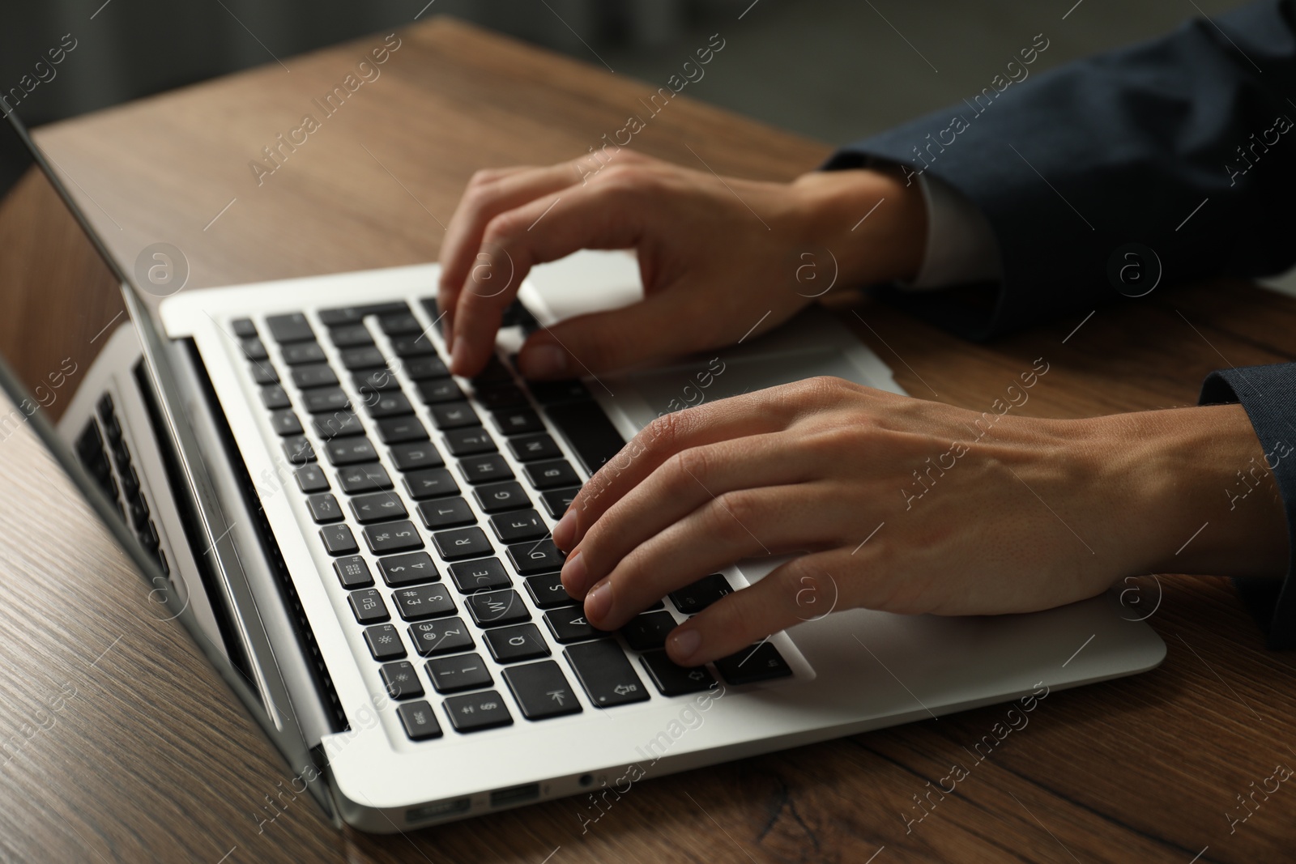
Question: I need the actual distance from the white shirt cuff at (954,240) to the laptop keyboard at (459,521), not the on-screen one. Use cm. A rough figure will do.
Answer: 26 cm.

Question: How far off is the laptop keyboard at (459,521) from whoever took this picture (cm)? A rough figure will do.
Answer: 54 cm.

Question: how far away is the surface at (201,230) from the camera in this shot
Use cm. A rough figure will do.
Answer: 71 cm.

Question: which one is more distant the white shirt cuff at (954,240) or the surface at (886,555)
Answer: The white shirt cuff at (954,240).

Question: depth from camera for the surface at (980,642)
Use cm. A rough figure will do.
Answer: 51 cm.

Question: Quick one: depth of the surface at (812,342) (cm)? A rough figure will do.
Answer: 67 cm.

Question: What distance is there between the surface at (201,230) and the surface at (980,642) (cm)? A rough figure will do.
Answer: 38 cm.

